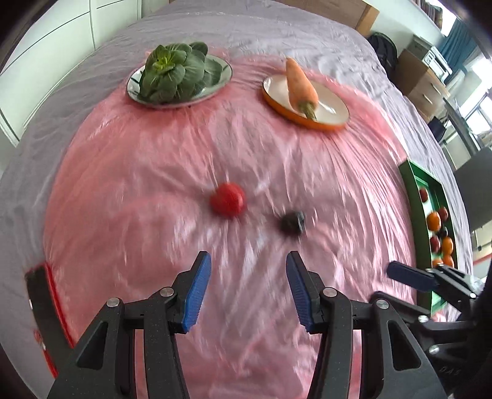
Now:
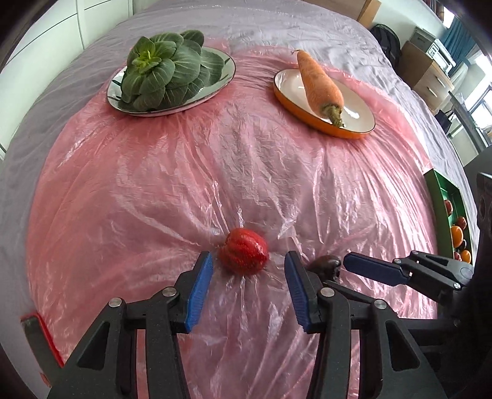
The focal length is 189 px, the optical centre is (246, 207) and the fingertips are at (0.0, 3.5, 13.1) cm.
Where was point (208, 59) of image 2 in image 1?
[210, 65]
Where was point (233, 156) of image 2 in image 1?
[225, 136]
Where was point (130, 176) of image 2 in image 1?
[148, 146]
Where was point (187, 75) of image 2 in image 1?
[193, 77]
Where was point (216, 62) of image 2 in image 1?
[217, 68]
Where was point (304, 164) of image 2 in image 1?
[279, 145]
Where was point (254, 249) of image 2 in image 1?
[237, 201]
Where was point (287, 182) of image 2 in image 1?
[264, 156]
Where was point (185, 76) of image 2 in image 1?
[192, 79]
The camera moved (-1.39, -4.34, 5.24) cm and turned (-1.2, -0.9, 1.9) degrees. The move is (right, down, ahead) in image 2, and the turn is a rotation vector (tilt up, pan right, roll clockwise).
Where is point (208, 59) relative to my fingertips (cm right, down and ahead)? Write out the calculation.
In image 1: (210, 65)
Lens distortion: too large to triangulate
Estimated depth ~ 17.6 cm
Right of the camera ~ -4.7 cm
Down from the camera ~ -18.3 cm
From the fingertips = (right, down, depth) - fingertips = (-4.7, -18.3, 17.6) - (0.0, 3.5, 13.1) = (-4.7, -21.8, 4.5) cm
Between the fingers? no
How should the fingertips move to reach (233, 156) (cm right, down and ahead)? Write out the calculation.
In image 1: (225, 136)
Lens distortion: too large to triangulate
Estimated depth ~ 16.5 cm
Right of the camera ~ -1.2 cm
Down from the camera ~ -4.6 cm
From the fingertips = (right, down, depth) - fingertips = (-1.2, -4.6, 16.5) - (0.0, 3.5, 13.1) = (-1.2, -8.1, 3.4) cm
Between the fingers? no
